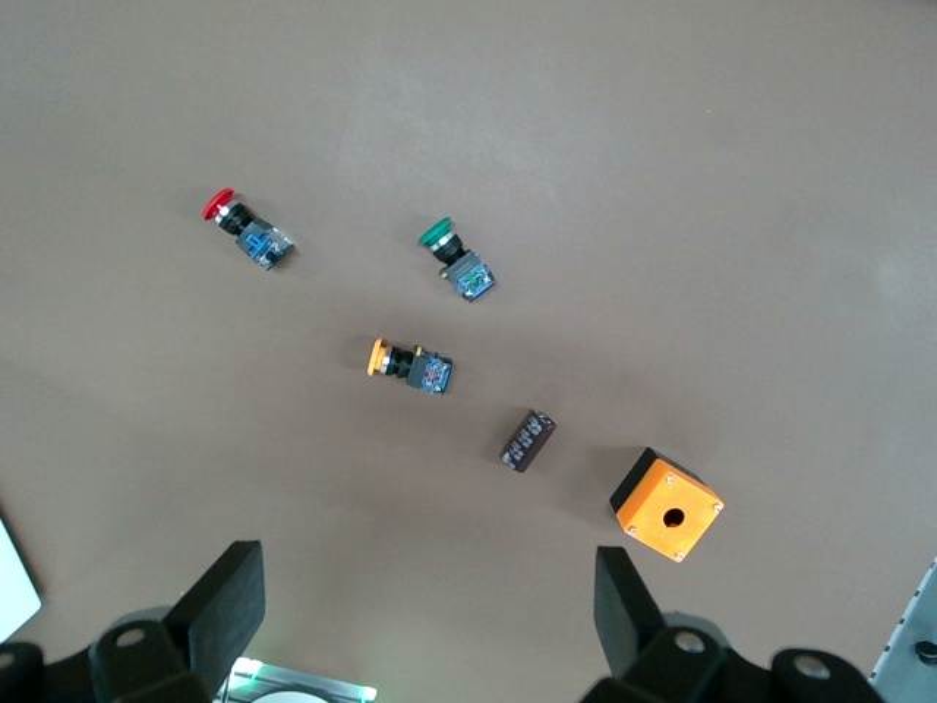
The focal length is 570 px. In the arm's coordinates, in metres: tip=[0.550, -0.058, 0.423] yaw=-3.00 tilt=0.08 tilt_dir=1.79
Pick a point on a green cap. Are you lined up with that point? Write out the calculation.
Green cap: pixel (444, 226)
Spot straight below the gripper: (454, 329)
Error right in the image ≈ -0.007 m
Error up in the image ≈ 0.103 m
Image right, in the arm's axes = (cos(yaw), sin(yaw)) = (cos(-3.00), sin(-3.00)) = (-0.990, -0.141)
Image up, in the arm's axes = (-sin(yaw), cos(yaw)) = (0.141, -0.990)
Move = error right · image right + error up · image up = -0.007 · (-0.990, -0.141) + 0.103 · (0.141, -0.990) = (0.021, -0.101) m
Target = tip + move = (0.550, -0.058) + (0.021, -0.101) = (0.571, -0.159) m
Distance to move = √(0.021² + (-0.101)²) = 0.103 m
Lined up (within 0.02 m)? 0.103 ≥ 0.02, so no
